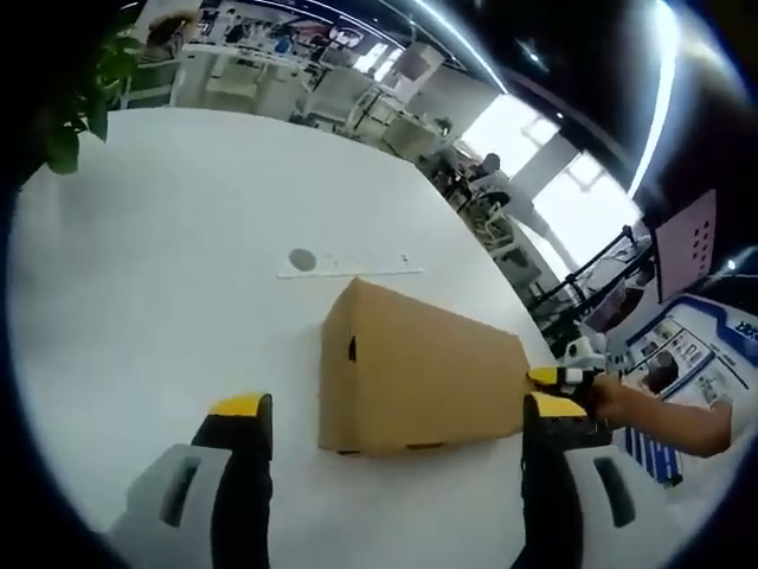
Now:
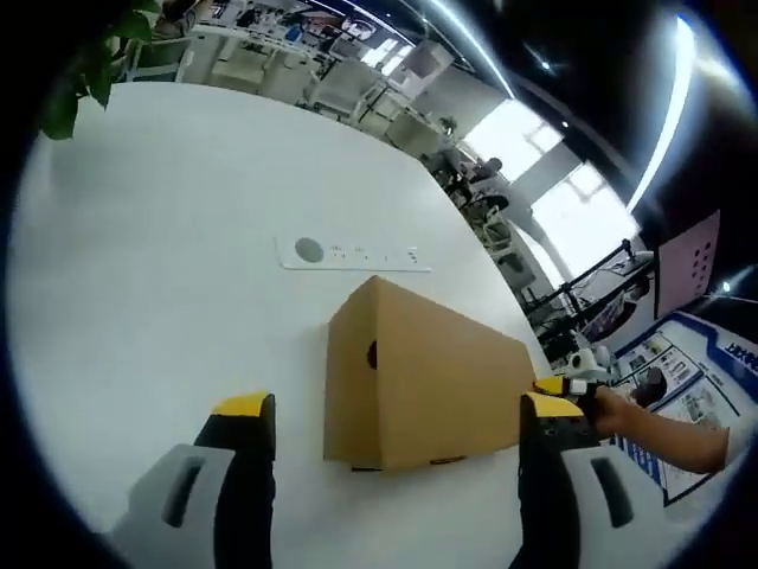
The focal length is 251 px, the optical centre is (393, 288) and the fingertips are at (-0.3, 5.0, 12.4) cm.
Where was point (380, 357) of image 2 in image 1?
[359, 350]
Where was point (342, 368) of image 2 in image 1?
[333, 364]
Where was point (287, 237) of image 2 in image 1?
[280, 249]
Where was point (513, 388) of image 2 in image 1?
[506, 380]
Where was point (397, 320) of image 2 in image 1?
[379, 319]
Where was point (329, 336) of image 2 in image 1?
[323, 335]
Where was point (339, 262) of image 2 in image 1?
[331, 269]
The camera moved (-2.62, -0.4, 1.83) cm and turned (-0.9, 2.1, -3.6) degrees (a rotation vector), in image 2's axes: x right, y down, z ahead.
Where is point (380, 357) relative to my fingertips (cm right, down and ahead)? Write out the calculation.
In image 1: (359, 350)
Lens distortion: small
With the camera's turn undone = (359, 350) rotated by (0.9, -2.1, 3.6) degrees = (346, 344)
Disparity in x = 346 - 380 = -34 px
Pixels from centre = 346 - 393 = -47 px
Depth = (focal length * move right - pixels from centre * move ahead) / disparity = (251 * (-2.62) - (-47) * 1.83) / (-34) = (-657.62 - (-86.01)) / (-34) = -571.61 / (-34) = 16.8 cm
Right of the camera: about -0.9 cm
Down from the camera: about 4.8 cm
From the fingertips = (right, down, depth) - fingertips = (-0.9, 4.8, 16.8) - (-0.3, 5.0, 12.4) = (-0.6, -0.2, 4.4) cm
If I closed now, would that point be between the fingertips? no
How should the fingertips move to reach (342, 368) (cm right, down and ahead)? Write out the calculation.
In image 1: (333, 364)
Lens distortion: too large to triangulate
Estimated depth: about 19.7 cm
Right of the camera: about -4.2 cm
Down from the camera: about 6.6 cm
From the fingertips = (right, down, depth) - fingertips = (-4.2, 6.6, 19.7) - (-0.3, 5.0, 12.4) = (-3.9, 1.6, 7.3) cm
If I closed now, would that point be between the fingertips? no
